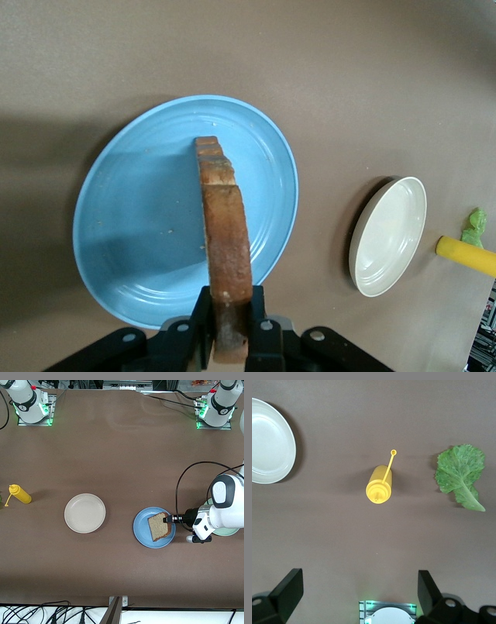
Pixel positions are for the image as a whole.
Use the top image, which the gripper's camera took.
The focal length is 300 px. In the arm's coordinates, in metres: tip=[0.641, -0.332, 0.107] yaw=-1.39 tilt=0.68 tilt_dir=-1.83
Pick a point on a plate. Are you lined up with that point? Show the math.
Plate: pixel (140, 216)
Where the gripper would land if lowered straight down: (161, 231)
Gap right in the image ≈ -0.015 m
Gap up in the image ≈ 0.018 m
Image right, in the arm's axes = (cos(yaw), sin(yaw)) = (cos(-1.39), sin(-1.39)) = (0.180, -0.984)
Image up, in the arm's axes = (-sin(yaw), cos(yaw)) = (0.984, 0.180)
Move = gap right * image right + gap up * image up = -0.015 * (0.180, -0.984) + 0.018 * (0.984, 0.180) = (0.015, 0.018) m
New position = tip + move = (0.641, -0.332) + (0.015, 0.018) = (0.656, -0.314) m
Distance to move = sqrt(0.015^2 + 0.018^2) = 0.023 m
Lined up (within 0.02 m)? 0.023 >= 0.02, so no
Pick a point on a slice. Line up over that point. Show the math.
Slice: pixel (224, 225)
Where the gripper would land if lowered straight down: (161, 231)
Gap right in the image ≈ -0.009 m (as if seen from straight overhead; perspective puts the point's pixel right of the landing spot)
Gap up in the image ≈ 0.056 m
Image right, in the arm's axes = (cos(yaw), sin(yaw)) = (cos(-1.39), sin(-1.39)) = (0.180, -0.984)
Image up, in the arm's axes = (-sin(yaw), cos(yaw)) = (0.984, 0.180)
Move = gap right * image right + gap up * image up = -0.009 * (0.180, -0.984) + 0.056 * (0.984, 0.180) = (0.053, 0.019) m
New position = tip + move = (0.641, -0.332) + (0.053, 0.019) = (0.694, -0.313) m
Distance to move = sqrt(0.053^2 + 0.019^2) = 0.056 m
Lined up before moving (within 0.02 m)? 0.056 >= 0.02, so no
